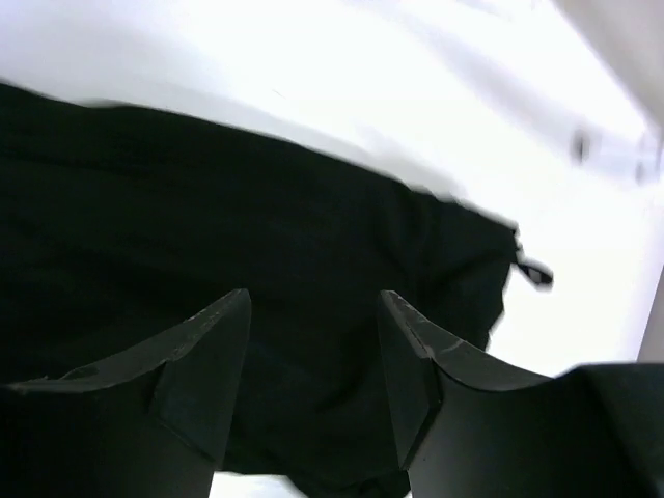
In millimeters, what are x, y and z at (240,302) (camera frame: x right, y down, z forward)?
(-31, 15, 131)

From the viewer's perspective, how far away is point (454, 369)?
0.249ft

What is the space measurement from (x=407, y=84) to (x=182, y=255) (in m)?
0.249

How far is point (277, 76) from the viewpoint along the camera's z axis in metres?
0.306

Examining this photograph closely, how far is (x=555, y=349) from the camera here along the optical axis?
520mm

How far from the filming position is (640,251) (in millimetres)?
599

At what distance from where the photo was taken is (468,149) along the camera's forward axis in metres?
0.409

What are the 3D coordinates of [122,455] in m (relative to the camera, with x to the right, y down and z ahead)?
(-0.032, 0.030, 0.060)

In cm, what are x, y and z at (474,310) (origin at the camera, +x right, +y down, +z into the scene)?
(12.6, 5.0, 36.4)

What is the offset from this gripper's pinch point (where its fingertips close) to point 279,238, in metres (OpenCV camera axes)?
(-0.032, -0.028, 0.127)

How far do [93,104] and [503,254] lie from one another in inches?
13.80

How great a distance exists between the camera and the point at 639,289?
61.0 cm

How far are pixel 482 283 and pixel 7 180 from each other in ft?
1.150

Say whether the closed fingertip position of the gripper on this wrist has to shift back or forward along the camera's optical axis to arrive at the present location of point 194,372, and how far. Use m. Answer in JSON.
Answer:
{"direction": "back", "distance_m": 0.062}

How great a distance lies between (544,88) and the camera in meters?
0.455

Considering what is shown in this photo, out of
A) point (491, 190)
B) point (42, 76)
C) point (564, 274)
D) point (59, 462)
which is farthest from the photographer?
point (564, 274)

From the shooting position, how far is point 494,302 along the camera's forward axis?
38.2cm

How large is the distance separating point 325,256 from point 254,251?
0.052 m

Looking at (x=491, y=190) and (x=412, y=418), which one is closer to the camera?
(x=412, y=418)

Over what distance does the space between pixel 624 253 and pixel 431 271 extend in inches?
16.10

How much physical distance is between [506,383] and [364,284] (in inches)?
9.74

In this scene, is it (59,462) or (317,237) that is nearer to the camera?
(59,462)

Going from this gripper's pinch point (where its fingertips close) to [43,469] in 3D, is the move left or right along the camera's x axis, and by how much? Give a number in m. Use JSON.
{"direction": "left", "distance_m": 0.028}

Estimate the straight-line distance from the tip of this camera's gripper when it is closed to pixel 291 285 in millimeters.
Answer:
139

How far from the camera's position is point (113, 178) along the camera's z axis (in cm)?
24.3

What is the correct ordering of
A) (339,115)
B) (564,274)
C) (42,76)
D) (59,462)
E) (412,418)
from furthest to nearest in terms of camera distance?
(564,274) > (339,115) > (42,76) > (412,418) > (59,462)
